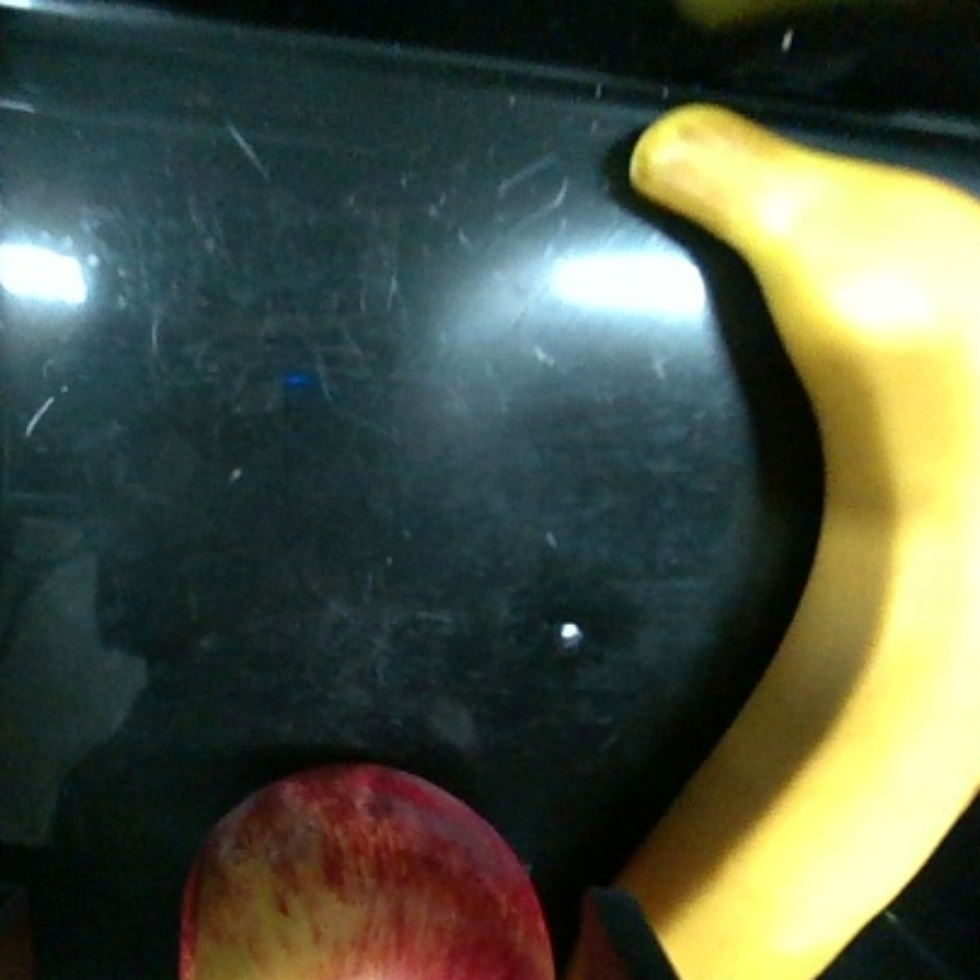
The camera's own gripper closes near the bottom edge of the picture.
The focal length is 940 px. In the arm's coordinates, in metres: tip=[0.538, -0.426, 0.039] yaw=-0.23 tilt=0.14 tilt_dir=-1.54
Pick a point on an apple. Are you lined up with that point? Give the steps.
Apple: at (361, 964)
Spot straight below the gripper: (306, 940)
Error right in the image: about 0.009 m
Error up in the image: about 0.010 m (measured in the arm's xy plane; from this camera angle, the point appears below the landing spot)
Image right, in the arm's axes = (cos(yaw), sin(yaw)) = (cos(-0.23), sin(-0.23)) = (0.974, -0.228)
Image up, in the arm's axes = (-sin(yaw), cos(yaw)) = (0.228, 0.974)
Move = error right * image right + error up * image up = 0.009 * (0.974, -0.228) + 0.010 * (0.228, 0.974) = (0.011, 0.008) m
Target = tip + move = (0.538, -0.426) + (0.011, 0.008) = (0.549, -0.418) m
Distance to move = sqrt(0.011^2 + 0.008^2) = 0.014 m
Lined up (within 0.02 m)? 0.014 < 0.02, so yes
